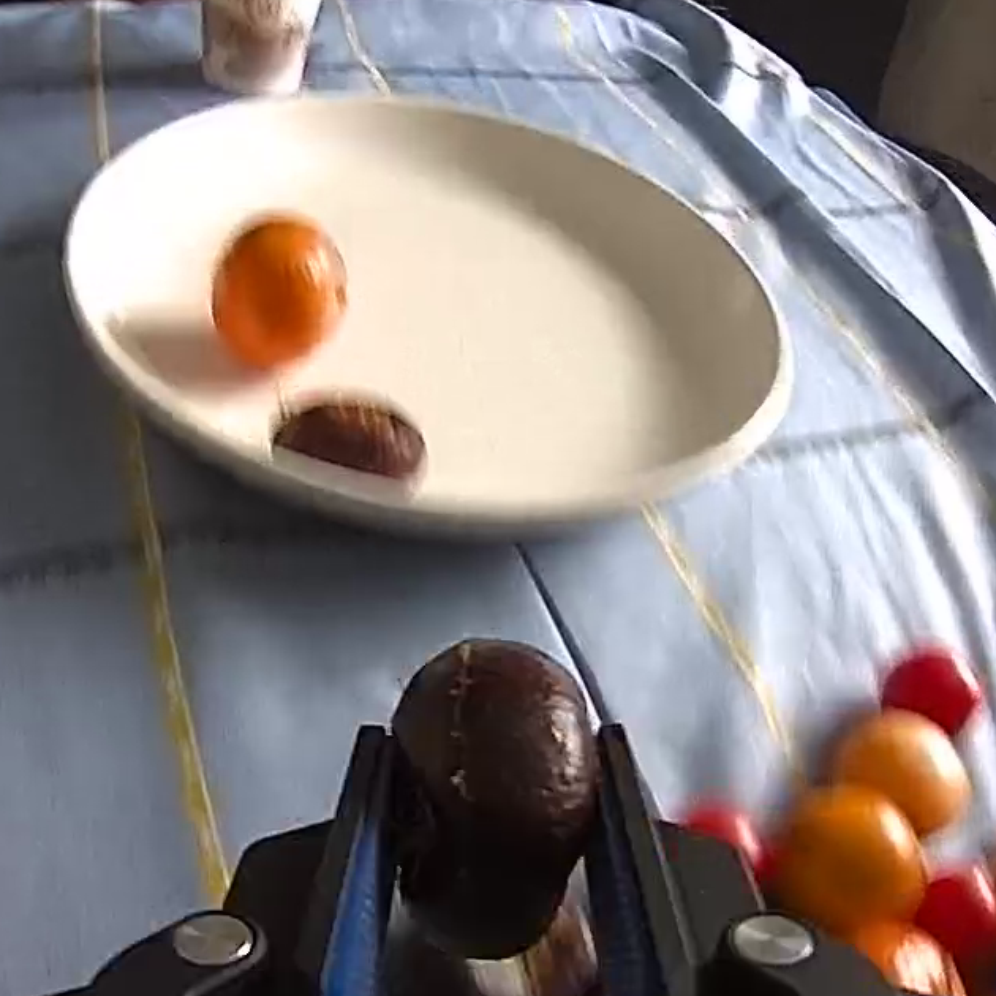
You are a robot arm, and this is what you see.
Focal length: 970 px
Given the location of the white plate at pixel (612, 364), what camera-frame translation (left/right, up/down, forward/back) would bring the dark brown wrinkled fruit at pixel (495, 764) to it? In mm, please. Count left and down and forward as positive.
(-46, -85, 252)
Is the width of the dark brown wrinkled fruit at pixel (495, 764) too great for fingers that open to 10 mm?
Yes
